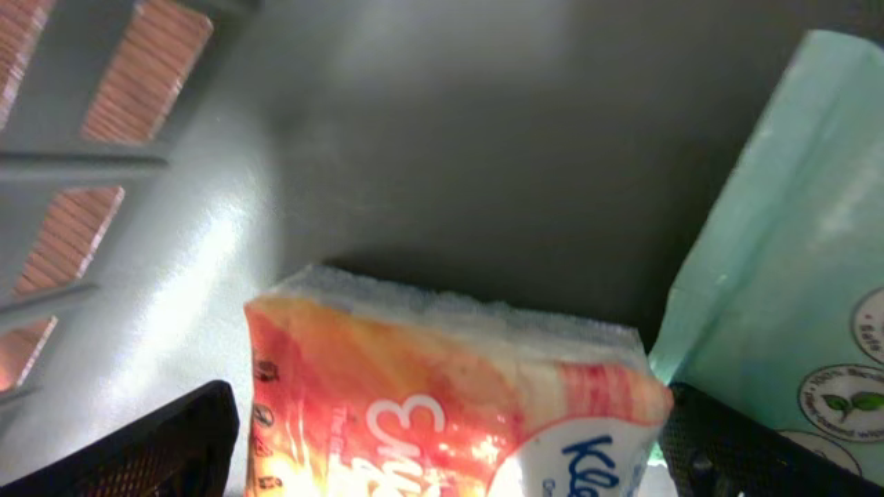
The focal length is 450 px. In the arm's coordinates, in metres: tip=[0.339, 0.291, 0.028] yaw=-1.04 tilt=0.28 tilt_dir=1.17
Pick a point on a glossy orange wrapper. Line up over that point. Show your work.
Glossy orange wrapper: pixel (434, 394)
Where the gripper would land: (440, 407)
Error right in the picture: about 0.002 m
Error up in the picture: about 0.015 m
Picture right, in the arm's axes = (cos(yaw), sin(yaw)) = (cos(-1.04), sin(-1.04)) = (0.506, -0.862)
Picture up, in the arm's axes = (-sin(yaw), cos(yaw)) = (0.862, 0.506)
Move = error right * picture right + error up * picture up = 0.002 * (0.506, -0.862) + 0.015 * (0.862, 0.506) = (0.014, 0.006) m
Goal = tip + move = (0.339, 0.291) + (0.014, 0.006) = (0.353, 0.297) m
Distance to move = sqrt(0.014^2 + 0.006^2) = 0.015 m
Lined up before the move (within 0.02 m)? 0.015 < 0.02, so yes
